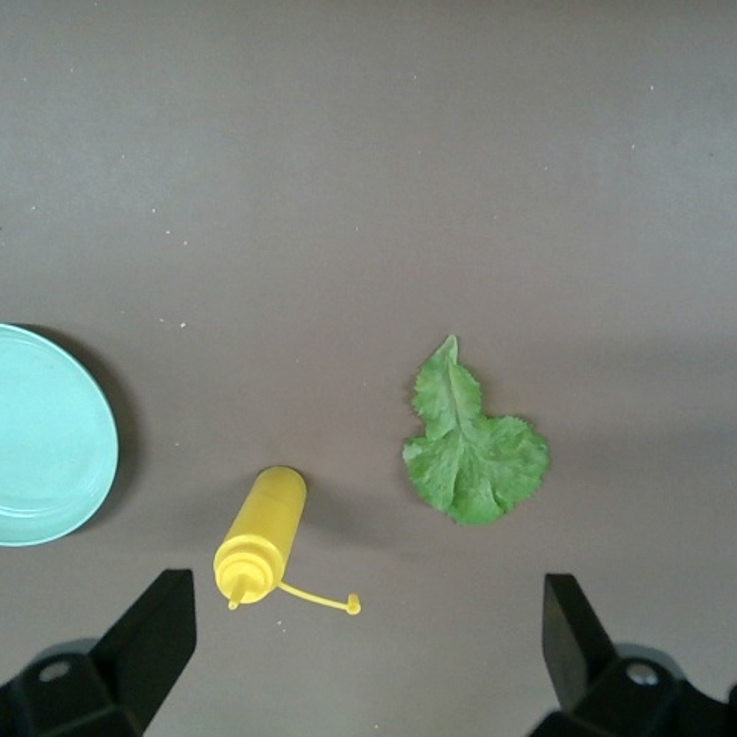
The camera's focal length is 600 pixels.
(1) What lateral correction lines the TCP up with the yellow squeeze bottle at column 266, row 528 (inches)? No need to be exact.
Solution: 4 inches to the left.
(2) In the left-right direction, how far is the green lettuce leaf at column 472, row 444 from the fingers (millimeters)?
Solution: Looks like 65 millimeters to the right.
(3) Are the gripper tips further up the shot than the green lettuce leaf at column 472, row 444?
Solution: No.
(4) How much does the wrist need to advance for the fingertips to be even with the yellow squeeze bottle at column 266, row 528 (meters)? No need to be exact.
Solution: The yellow squeeze bottle at column 266, row 528 is 0.24 meters ahead.
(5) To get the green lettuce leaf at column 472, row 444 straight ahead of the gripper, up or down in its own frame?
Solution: It's down in the gripper's frame.
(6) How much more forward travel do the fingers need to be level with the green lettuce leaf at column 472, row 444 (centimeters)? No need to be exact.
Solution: Close to 35 centimeters.
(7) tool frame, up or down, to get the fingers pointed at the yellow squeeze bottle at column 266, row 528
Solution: Move down.
